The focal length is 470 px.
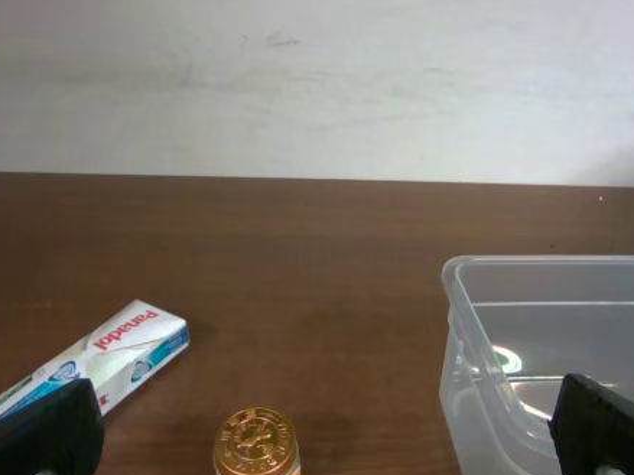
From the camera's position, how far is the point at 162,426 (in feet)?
0.957

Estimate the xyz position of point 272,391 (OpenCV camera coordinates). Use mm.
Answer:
(-30, 104, 318)

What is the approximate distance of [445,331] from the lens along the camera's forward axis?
375mm

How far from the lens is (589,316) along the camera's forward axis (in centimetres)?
30.2

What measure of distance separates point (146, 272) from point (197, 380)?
0.499ft

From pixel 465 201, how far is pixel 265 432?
451 mm

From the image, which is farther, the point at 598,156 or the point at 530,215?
the point at 598,156

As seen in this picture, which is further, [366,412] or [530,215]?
[530,215]

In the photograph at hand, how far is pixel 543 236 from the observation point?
0.521 metres

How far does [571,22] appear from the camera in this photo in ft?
1.802

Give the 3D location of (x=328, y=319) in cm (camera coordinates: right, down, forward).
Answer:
(1.0, 6.8, 38.6)

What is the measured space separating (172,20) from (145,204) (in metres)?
0.219

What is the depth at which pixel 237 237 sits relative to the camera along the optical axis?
50.1cm

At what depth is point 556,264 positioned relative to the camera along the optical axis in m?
0.283

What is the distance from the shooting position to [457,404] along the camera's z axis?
272 millimetres

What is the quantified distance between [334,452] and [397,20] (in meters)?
0.481

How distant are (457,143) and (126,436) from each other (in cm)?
51.7

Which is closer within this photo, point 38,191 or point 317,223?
point 317,223

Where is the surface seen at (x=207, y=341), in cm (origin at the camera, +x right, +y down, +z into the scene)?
(-8.3, 7.9, 36.0)

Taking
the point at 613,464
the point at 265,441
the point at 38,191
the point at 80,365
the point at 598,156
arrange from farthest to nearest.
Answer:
the point at 598,156 → the point at 38,191 → the point at 80,365 → the point at 265,441 → the point at 613,464

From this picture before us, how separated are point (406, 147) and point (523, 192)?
0.559 feet

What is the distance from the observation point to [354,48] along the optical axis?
0.568 meters

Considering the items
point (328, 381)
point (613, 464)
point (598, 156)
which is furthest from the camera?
point (598, 156)
